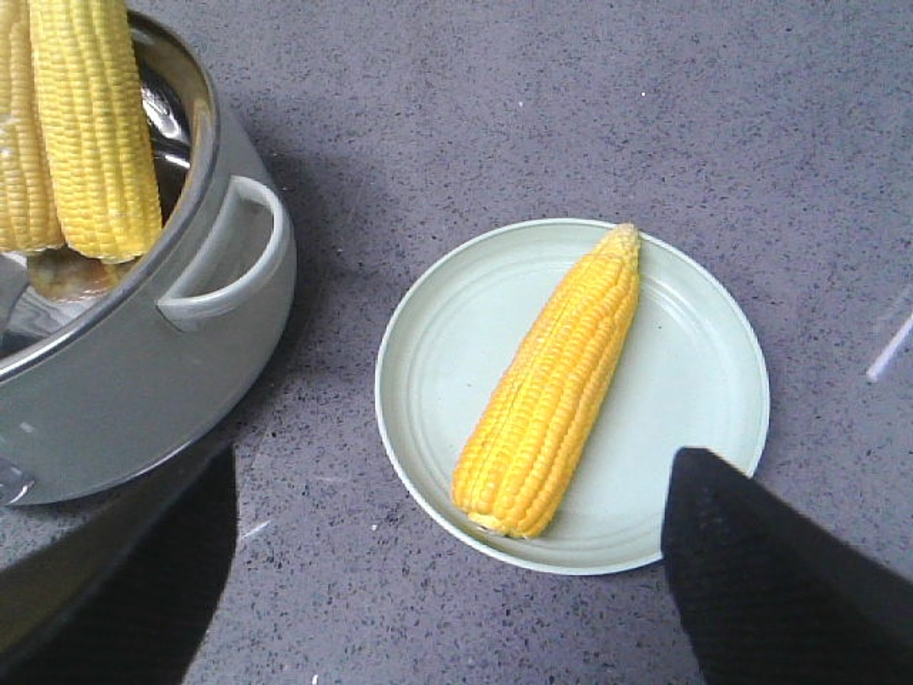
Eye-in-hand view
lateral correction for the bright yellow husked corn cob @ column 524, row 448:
right
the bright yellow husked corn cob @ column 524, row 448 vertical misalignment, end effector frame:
down by 10.1 cm
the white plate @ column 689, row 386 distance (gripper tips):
27.9 cm
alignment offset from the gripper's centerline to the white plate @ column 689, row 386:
right by 12.3 cm / down by 9.4 cm
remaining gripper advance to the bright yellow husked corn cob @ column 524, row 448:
18.0 cm
